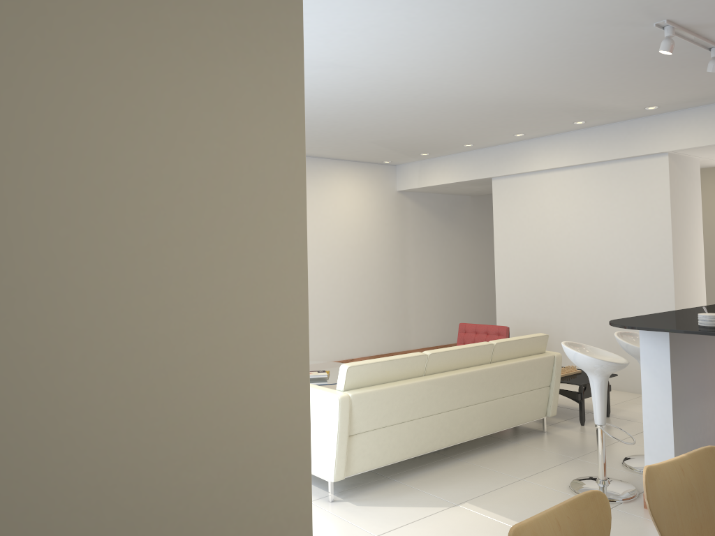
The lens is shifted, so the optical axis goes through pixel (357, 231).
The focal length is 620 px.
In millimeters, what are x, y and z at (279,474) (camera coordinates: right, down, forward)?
(-255, 795, 2023)

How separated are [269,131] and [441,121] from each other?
5273 mm

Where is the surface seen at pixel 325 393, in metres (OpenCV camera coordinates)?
(-0.22, 1.10, 4.20)

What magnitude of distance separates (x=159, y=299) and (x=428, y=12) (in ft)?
9.30

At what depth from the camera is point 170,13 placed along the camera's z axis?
73.4 inches

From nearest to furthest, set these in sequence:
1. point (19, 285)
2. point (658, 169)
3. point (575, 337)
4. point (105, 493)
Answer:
1. point (19, 285)
2. point (105, 493)
3. point (658, 169)
4. point (575, 337)

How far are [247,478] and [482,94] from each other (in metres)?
4.76

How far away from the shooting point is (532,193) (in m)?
8.35

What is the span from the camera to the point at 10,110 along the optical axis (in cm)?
158

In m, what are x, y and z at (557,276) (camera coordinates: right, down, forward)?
(2.60, 0.59, 8.04)

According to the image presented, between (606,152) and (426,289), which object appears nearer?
(606,152)

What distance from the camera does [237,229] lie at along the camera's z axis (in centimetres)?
197

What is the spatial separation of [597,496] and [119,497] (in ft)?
4.70

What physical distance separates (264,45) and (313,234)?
23.7 feet

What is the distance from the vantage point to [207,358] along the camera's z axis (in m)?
1.89

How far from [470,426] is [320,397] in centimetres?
147

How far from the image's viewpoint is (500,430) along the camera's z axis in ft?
17.5

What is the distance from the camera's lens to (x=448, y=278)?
36.2 ft

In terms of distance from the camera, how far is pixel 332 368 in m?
7.05

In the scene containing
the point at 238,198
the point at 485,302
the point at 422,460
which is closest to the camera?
the point at 238,198

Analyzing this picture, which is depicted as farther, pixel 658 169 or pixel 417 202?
pixel 417 202

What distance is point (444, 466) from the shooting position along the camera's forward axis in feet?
15.9

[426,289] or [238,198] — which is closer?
[238,198]
